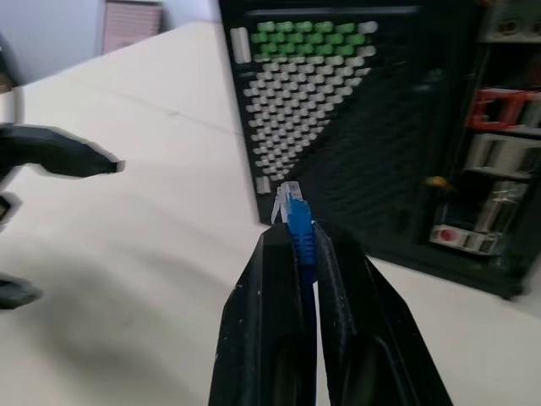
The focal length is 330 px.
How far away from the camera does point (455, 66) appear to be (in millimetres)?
151

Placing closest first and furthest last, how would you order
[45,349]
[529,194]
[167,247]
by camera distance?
[529,194]
[45,349]
[167,247]

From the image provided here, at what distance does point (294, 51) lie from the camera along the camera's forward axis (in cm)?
18.0

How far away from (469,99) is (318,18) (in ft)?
0.272

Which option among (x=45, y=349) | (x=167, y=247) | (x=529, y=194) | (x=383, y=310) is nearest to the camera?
(x=383, y=310)

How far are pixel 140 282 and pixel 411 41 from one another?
23.0 centimetres

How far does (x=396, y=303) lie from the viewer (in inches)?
2.64

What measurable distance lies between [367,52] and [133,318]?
218 mm

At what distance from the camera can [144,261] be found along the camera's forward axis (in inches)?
10.29

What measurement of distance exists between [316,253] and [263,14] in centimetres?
14.6

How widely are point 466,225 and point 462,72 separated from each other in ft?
0.307

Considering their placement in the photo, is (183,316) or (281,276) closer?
(281,276)

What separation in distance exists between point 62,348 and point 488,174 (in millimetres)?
278

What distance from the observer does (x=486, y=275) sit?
0.697 feet

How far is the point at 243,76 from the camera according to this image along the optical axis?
0.670 feet

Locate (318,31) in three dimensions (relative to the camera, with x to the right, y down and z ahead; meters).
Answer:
(0.026, -0.087, 0.168)

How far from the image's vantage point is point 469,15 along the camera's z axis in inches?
5.40

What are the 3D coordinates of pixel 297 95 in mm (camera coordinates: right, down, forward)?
(18, -64, 196)

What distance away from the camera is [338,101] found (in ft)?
0.613

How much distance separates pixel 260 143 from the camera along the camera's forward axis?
0.760 ft

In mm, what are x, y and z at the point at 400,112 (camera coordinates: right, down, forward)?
(71, -48, 175)

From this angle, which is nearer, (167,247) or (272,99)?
(272,99)
